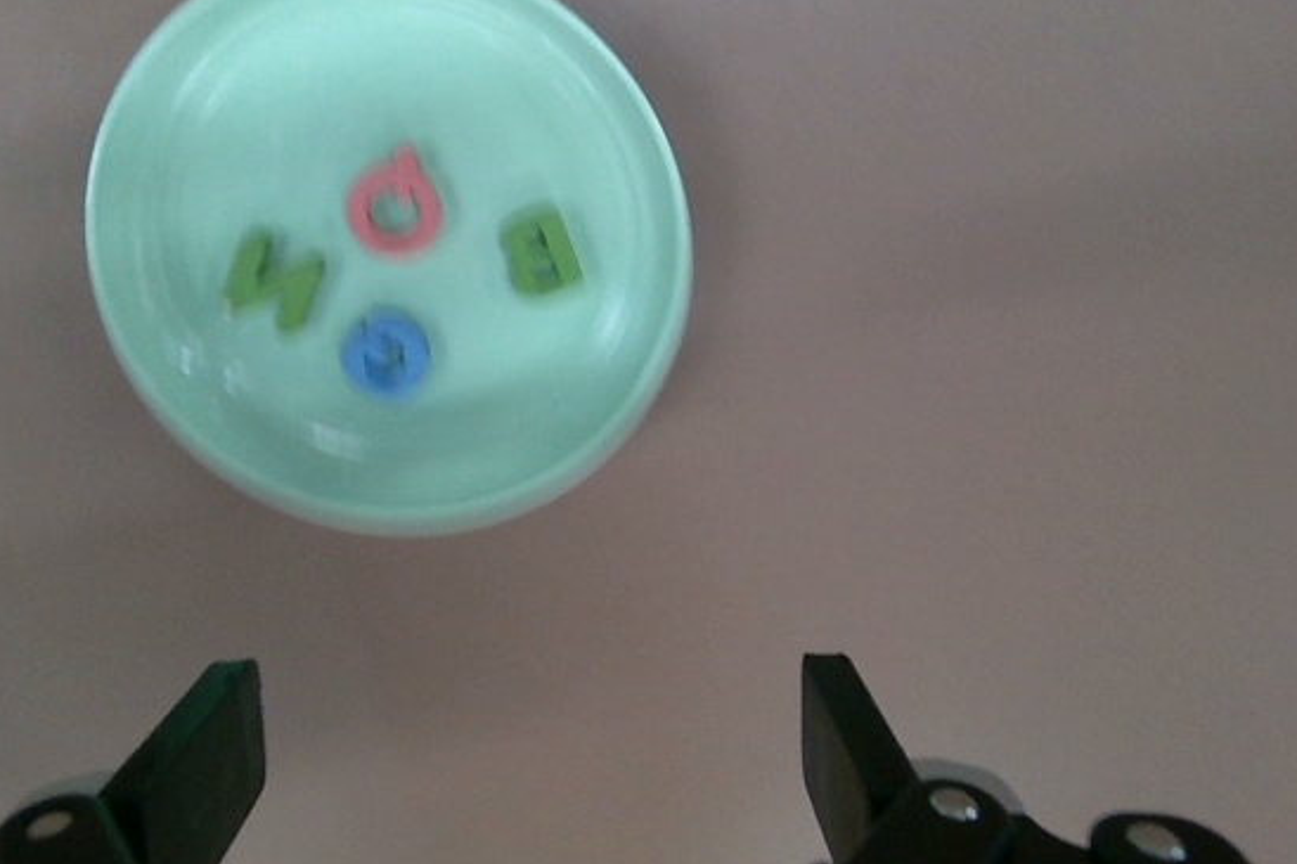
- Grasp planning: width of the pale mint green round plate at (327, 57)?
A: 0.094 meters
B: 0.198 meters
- B: 0.198 meters
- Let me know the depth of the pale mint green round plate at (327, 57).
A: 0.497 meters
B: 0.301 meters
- B: 0.301 meters
